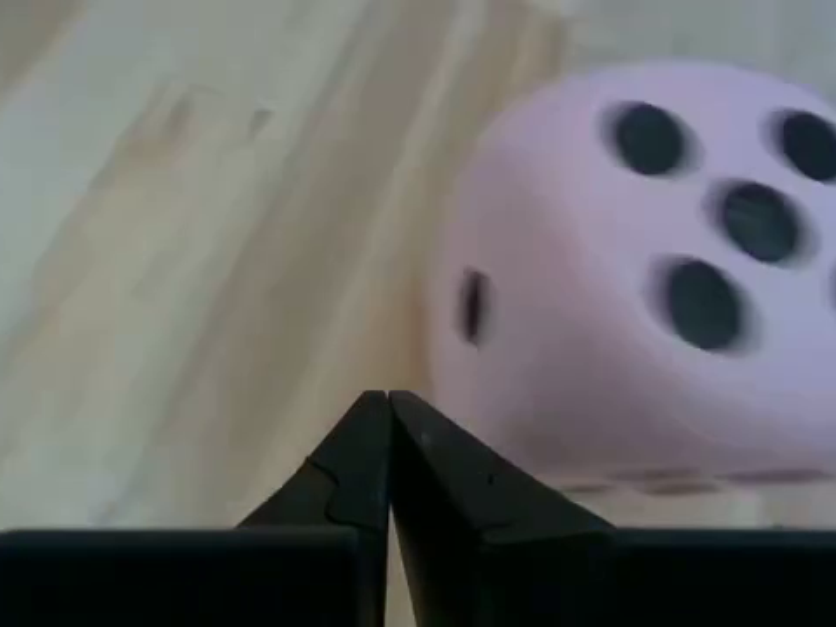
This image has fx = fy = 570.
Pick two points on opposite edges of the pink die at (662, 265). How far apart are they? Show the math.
Physical span ≈ 7.7 cm
Edge pixels: (662, 63), (662, 478)
Apparent span = 478 - 63 = 415 px
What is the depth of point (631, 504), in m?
0.153
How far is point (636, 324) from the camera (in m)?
0.084
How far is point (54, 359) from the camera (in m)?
0.154
